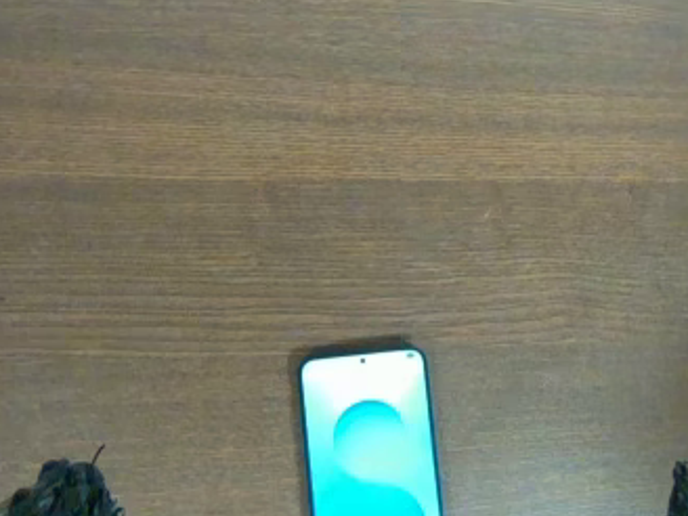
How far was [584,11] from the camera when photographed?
1.523 ft

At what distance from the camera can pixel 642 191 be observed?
449 millimetres

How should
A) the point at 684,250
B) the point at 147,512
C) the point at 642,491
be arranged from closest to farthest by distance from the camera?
the point at 147,512 → the point at 642,491 → the point at 684,250

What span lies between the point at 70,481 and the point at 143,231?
32.8 cm

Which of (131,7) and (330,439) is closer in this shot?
(330,439)

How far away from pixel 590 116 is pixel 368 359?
0.739ft

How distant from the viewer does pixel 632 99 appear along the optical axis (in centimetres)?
45.9

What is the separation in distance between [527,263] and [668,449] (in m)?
0.153

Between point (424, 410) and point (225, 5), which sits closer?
point (424, 410)

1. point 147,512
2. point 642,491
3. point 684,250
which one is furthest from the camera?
point 684,250

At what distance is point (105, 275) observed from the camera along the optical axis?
15.79 inches

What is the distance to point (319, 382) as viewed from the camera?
397mm

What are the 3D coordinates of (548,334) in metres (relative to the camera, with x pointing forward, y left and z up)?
(0.426, -0.131, -0.049)

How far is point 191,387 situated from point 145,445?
0.131 ft

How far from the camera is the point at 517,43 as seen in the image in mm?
454

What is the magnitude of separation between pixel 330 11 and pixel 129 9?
0.402 feet

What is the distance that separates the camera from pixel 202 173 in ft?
1.366

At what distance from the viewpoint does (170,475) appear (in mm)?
388

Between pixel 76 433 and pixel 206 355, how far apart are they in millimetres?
80

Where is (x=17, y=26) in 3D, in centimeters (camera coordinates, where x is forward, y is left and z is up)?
(41.7, 19.0, 13.6)

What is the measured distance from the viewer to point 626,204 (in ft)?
1.464

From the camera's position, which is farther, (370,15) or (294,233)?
(370,15)

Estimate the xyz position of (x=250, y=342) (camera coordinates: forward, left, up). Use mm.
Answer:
(404, 54, -50)
